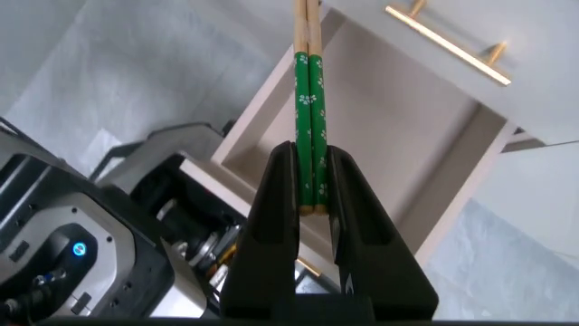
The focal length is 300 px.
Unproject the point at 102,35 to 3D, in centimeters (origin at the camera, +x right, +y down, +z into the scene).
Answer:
(-69.2, -47.2, 109.7)

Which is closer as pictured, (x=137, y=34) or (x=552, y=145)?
(x=552, y=145)

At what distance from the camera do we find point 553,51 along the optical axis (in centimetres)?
28.8

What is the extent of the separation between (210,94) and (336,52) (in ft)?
1.920

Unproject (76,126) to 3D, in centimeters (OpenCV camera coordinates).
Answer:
(-79.6, -13.5, 110.7)

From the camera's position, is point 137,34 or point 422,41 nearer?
point 422,41

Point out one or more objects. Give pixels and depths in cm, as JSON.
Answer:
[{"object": "chopsticks", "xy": [308, 118], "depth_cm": 13.6}, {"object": "drawer", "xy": [389, 136], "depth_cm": 59.7}]

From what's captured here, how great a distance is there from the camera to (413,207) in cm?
57.8

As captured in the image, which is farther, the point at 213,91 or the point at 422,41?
the point at 213,91

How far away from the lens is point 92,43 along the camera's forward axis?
110.2 centimetres

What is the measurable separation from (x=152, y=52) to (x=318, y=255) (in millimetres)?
1002

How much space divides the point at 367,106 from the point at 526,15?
33.7cm

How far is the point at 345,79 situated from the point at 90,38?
103.4 cm

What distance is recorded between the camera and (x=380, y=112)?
1.971ft

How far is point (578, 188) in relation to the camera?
1.650ft

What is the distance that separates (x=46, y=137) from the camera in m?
1.122

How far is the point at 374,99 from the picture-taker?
0.605m

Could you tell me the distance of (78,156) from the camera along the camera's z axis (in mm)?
1107
